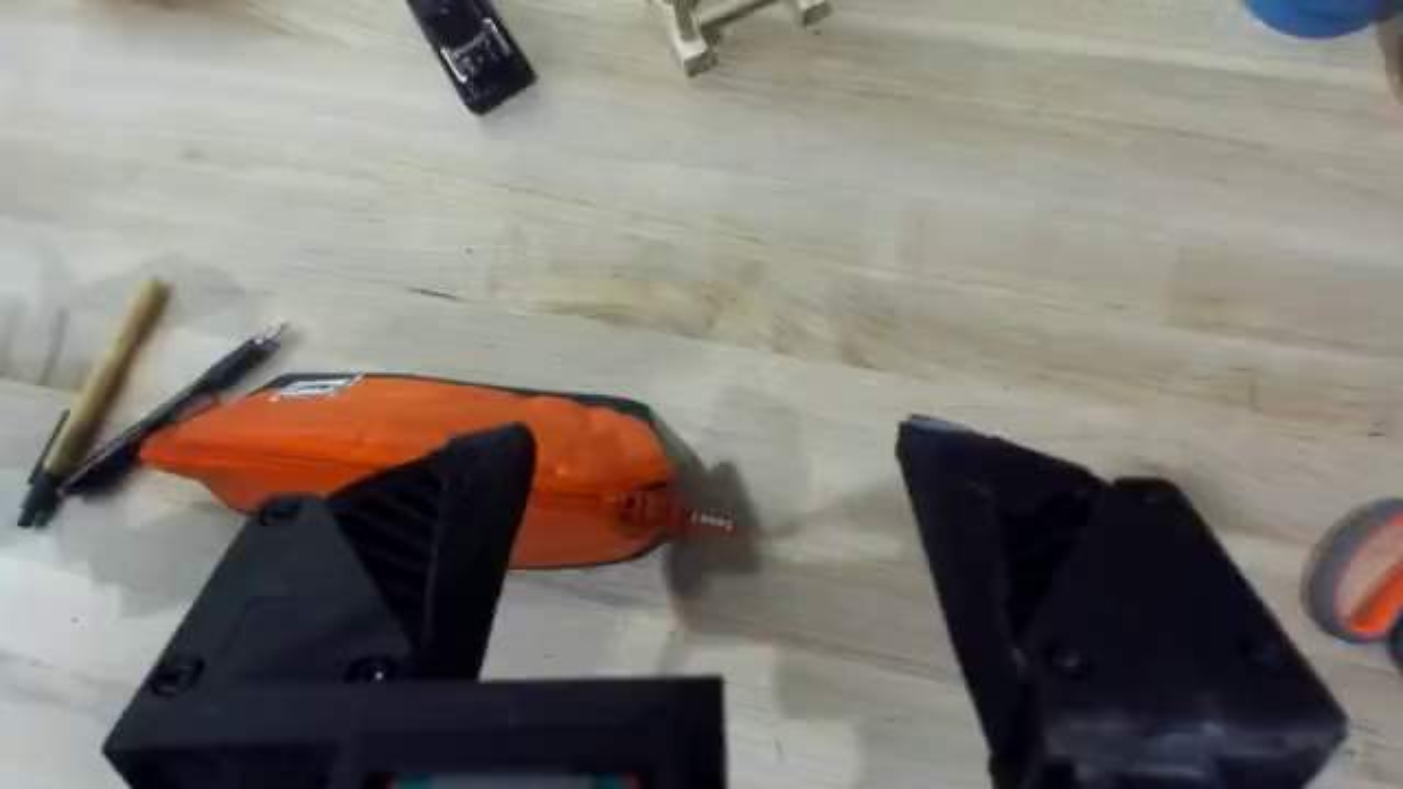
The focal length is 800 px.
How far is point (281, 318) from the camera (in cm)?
43.6
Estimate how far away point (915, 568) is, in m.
0.372
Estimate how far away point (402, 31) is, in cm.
46.1
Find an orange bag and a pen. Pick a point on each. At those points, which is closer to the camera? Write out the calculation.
Orange bag: pixel (318, 430), depth ≈ 32.5 cm
Pen: pixel (115, 459), depth ≈ 42.6 cm
Depths: 32.5 < 42.6
Closer: orange bag
